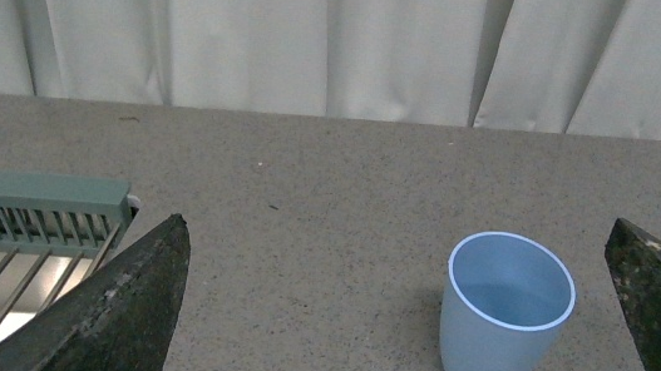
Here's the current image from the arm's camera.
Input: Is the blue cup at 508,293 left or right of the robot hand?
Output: right
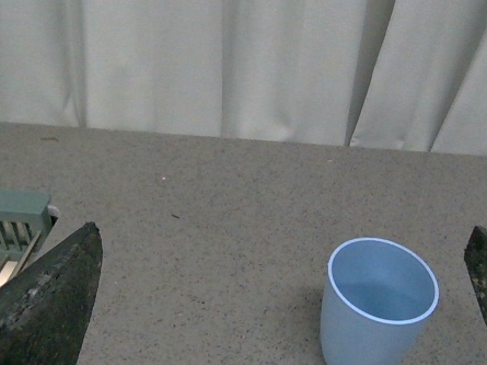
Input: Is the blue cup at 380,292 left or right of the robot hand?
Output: right
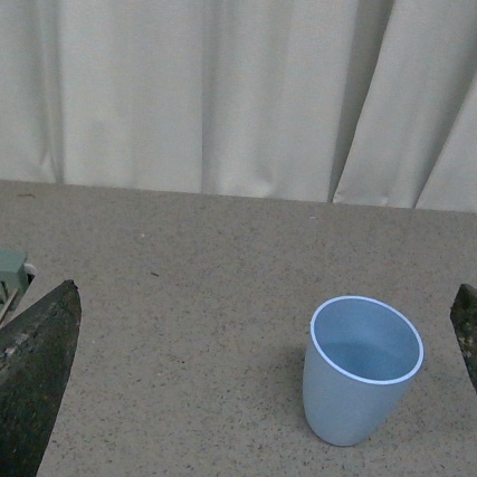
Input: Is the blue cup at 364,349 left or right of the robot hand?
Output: right
